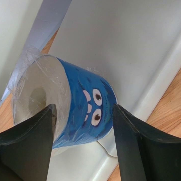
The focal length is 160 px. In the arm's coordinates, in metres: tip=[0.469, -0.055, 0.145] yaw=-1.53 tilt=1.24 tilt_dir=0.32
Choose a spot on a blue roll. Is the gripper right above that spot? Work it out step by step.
Blue roll: at (76, 87)
Where the gripper would land: (129, 116)
Gap right in the image ≈ -0.016 m
Gap up in the image ≈ 0.025 m
Image right, in the arm's axes = (cos(yaw), sin(yaw)) = (cos(-1.53), sin(-1.53)) = (0.041, -0.999)
Image up, in the arm's axes = (-sin(yaw), cos(yaw)) = (0.999, 0.041)
Move = gap right · image right + gap up · image up = -0.016 · (0.041, -0.999) + 0.025 · (0.999, 0.041) = (0.024, 0.017) m
Target = tip + move = (0.469, -0.055) + (0.024, 0.017) = (0.493, -0.038) m
Distance to move = √(0.024² + 0.017²) = 0.029 m
Lined up (within 0.02 m)? 0.029 ≥ 0.02, so no
